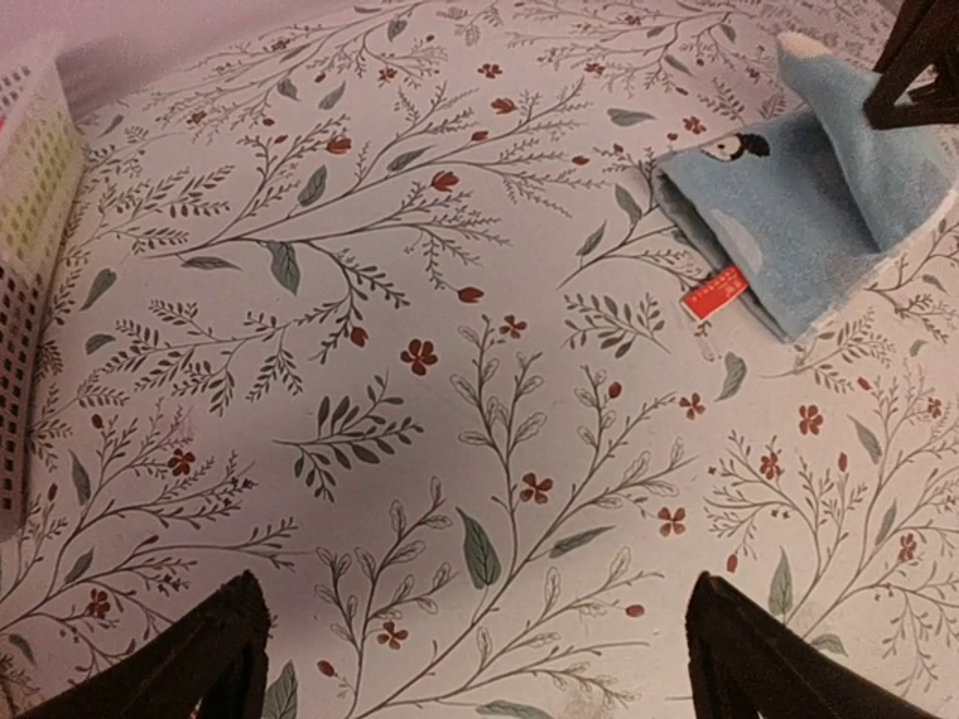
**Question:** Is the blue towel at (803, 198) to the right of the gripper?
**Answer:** Yes

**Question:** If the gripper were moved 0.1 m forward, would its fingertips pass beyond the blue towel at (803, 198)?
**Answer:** No

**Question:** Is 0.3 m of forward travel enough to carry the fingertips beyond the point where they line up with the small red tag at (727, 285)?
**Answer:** Yes

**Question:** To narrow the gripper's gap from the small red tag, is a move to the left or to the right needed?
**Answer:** Right

